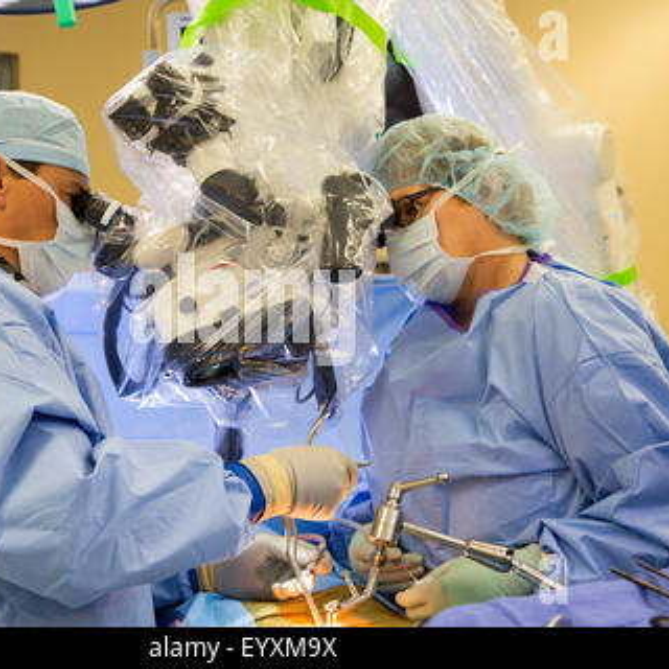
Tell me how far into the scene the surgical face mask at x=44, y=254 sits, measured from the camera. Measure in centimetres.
157 cm.
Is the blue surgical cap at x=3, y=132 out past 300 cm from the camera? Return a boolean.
False
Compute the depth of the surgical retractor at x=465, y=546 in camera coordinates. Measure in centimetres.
135 cm.
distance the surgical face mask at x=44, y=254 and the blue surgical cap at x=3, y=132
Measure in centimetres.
17 cm.
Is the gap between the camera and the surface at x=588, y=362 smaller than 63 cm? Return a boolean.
False
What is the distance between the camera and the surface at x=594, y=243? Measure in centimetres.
188 cm.
